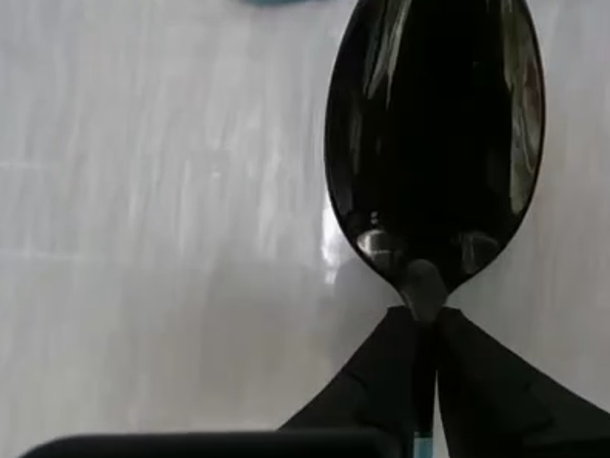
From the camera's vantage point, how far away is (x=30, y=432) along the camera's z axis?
118mm

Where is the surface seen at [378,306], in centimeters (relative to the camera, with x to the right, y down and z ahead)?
(1.5, 1.5, 9.8)

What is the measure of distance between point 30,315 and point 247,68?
0.07 metres

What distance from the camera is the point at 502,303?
0.303 feet

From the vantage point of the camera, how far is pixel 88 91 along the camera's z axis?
0.11m

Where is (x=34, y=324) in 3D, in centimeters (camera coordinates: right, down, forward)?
(-5.8, 2.1, 11.6)

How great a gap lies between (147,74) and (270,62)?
26 millimetres

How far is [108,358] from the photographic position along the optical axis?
0.370 feet

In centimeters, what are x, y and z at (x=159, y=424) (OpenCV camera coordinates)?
(-3.1, 4.2, 11.1)

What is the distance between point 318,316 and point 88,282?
0.05 meters

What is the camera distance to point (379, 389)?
67mm

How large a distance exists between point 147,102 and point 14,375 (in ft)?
0.22

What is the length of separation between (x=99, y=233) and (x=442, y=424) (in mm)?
80

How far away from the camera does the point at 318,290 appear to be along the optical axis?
0.10 meters

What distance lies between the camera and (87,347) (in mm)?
114

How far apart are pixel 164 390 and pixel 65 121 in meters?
0.06

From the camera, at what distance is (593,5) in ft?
0.28

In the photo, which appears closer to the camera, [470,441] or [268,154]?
[470,441]

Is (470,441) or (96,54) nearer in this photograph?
(470,441)

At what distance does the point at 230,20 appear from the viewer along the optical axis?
0.10 m

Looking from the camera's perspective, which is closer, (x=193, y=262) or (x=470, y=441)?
(x=470, y=441)
